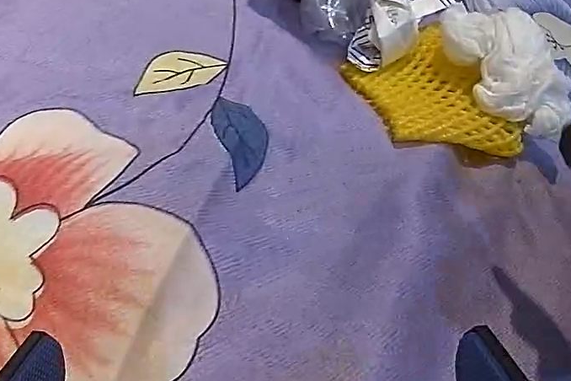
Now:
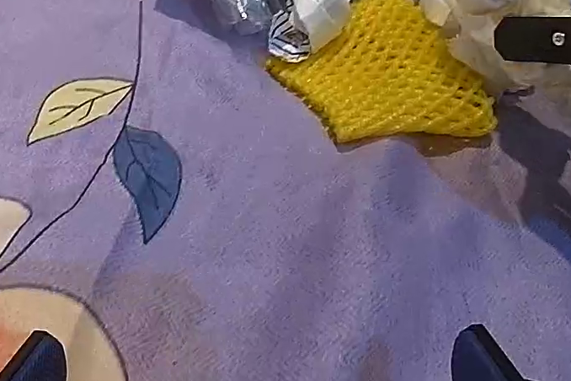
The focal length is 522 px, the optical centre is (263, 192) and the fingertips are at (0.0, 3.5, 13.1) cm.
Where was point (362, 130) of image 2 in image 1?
[416, 133]
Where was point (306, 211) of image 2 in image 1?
[369, 189]
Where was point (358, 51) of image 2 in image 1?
[417, 72]
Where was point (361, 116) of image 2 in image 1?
[416, 122]
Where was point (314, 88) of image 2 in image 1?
[380, 94]
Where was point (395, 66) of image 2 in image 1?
[446, 89]
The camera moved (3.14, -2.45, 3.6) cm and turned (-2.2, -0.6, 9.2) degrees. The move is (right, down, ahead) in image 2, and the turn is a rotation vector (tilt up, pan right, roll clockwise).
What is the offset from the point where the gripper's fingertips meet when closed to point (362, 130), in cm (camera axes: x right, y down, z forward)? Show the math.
Match in image 1: (416, 133)
Lens distortion: too large to triangulate
Depth ~ 20.7 cm
Right of the camera = (x - centre x) * depth / focal length = (362 - 263) * 20.7 / 522 = 3.9 cm
Down from the camera = (y - centre y) * depth / focal length = (130 - 192) * 20.7 / 522 = -2.5 cm
From the fingertips = (right, down, depth) - fingertips = (3.9, -2.5, 20.7) - (0.0, 3.5, 13.1) = (3.9, -6.0, 7.6) cm
Would closing now pinch that exact spot? no
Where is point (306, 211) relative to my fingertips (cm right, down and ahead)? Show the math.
Match in image 1: (369, 189)
Lens distortion: small
Corrected for the turn = (369, 189) rotated by (2.2, 0.6, -9.2) degrees = (371, 152)
Shift in x = 371 - 306 = 65 px
Pixels from centre = 371 - 263 = 108 px
Depth = (focal length * move right - pixels from centre * move ahead) / shift = (522 * 3.14 - 108 * 3.6) / 65 = (1639.08 - 388.8) / 65 = 1250.28 / 65 = 19.2 cm
Right of the camera = (x - centre x) * depth / focal length = (306 - 263) * 19.2 / 522 = 1.6 cm
Down from the camera = (y - centre y) * depth / focal length = (211 - 192) * 19.2 / 522 = 0.7 cm
From the fingertips = (right, down, depth) - fingertips = (1.6, 0.7, 19.2) - (0.0, 3.5, 13.1) = (1.6, -2.8, 6.1) cm
Would closing now pinch that exact spot? no
